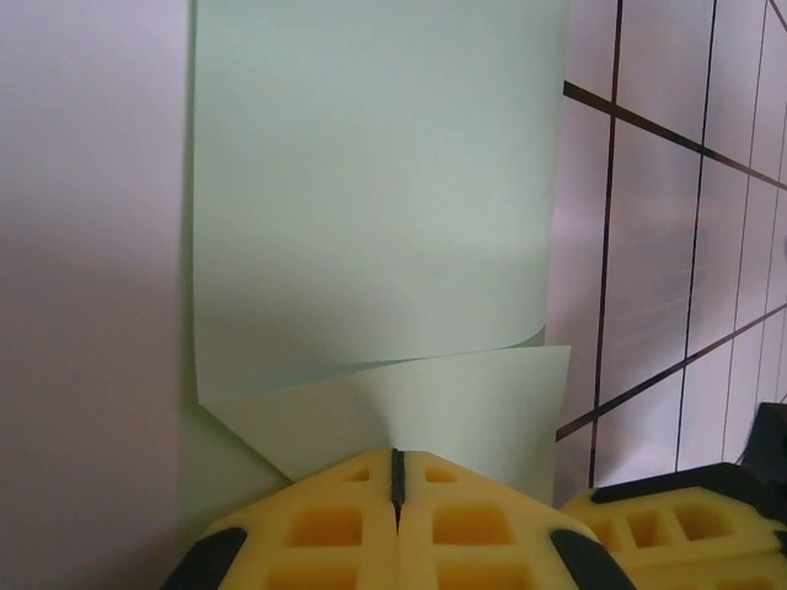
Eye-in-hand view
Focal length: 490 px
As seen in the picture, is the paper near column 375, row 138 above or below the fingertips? above
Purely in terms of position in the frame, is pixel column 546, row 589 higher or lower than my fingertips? lower
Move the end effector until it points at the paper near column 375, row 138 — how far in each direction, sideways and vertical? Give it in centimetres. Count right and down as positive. [-0.4, -5.9]
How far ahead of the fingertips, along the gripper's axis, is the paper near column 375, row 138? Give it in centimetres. 2.2
